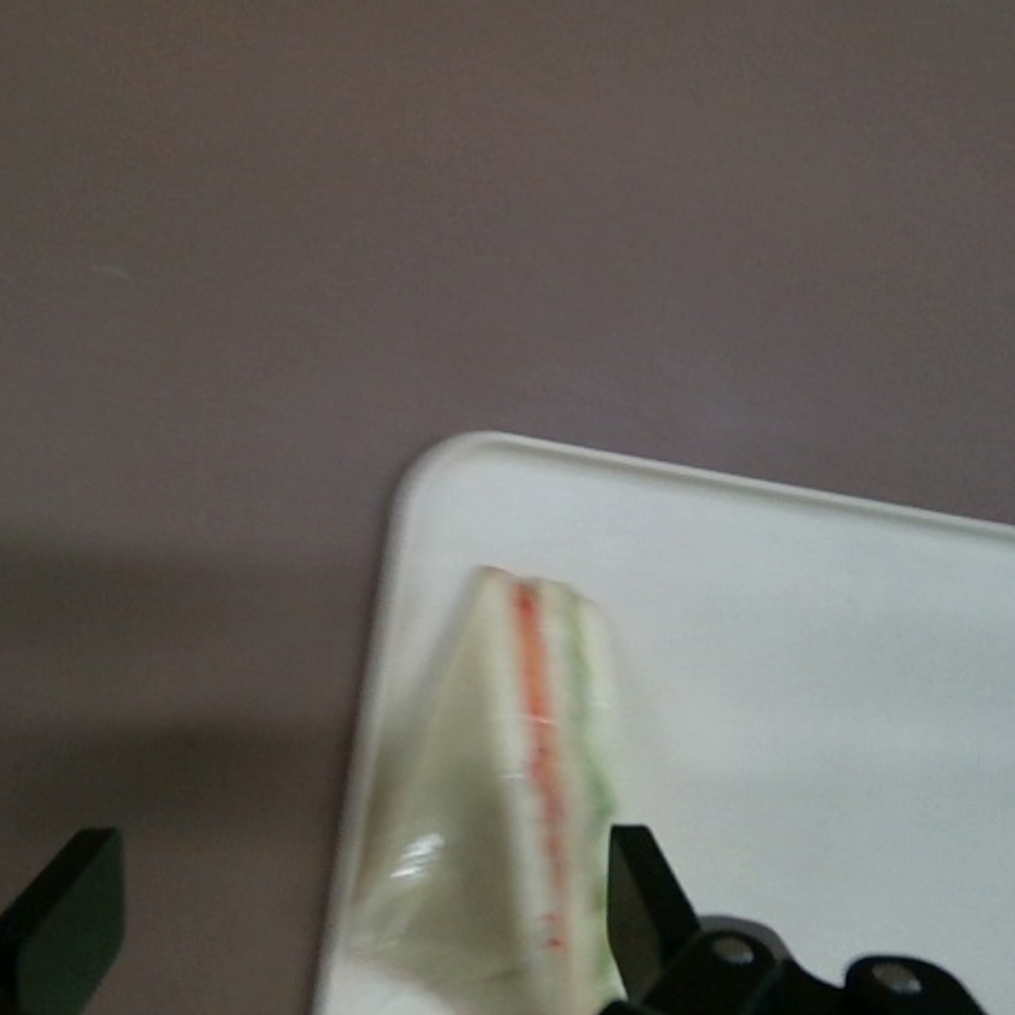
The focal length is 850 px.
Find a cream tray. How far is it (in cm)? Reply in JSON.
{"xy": [877, 686], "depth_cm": 34.9}
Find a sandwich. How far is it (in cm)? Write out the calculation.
Pixel: (512, 818)
Opposite edges: (372, 792), (616, 792)
Span in pixels = 616 − 372 = 244 px
True span ≈ 9.2 cm
Distance = focal length × true span ÷ span in pixels = 850 × 9.2 ÷ 244 = 32.0 cm
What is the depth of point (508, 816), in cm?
31.0
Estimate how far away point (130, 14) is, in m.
0.301
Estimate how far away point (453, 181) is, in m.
0.321
